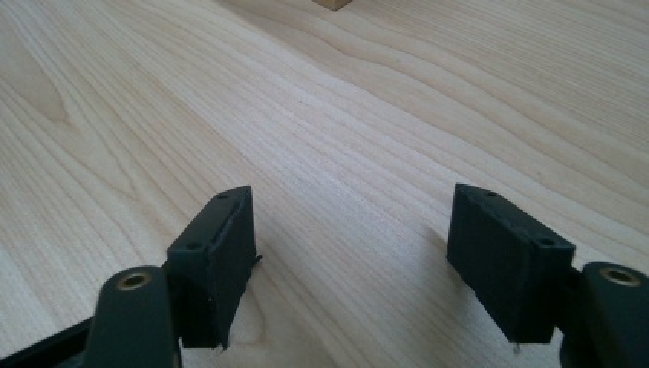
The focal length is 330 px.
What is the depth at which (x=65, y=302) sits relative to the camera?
98 millimetres

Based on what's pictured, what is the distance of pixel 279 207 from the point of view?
0.373 feet

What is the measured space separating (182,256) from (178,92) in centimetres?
10.3

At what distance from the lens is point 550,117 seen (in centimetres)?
13.4

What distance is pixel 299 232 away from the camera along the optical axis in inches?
4.29

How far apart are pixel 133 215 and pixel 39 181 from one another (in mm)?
41

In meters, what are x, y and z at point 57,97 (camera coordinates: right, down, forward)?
(-0.114, -0.037, 0.141)

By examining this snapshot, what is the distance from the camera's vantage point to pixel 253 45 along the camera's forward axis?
0.16 meters

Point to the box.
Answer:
(334, 3)

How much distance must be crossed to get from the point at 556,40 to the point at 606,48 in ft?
0.07

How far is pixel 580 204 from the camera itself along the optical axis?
0.373 feet

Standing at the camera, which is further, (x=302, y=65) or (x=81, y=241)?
(x=302, y=65)

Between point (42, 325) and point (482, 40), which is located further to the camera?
point (482, 40)

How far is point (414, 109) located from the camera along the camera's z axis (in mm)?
136

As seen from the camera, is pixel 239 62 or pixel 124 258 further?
pixel 239 62

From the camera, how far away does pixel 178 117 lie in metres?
0.14

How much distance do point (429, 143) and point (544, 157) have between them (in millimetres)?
43

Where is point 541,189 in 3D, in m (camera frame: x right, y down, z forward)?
(0.077, 0.002, 0.117)
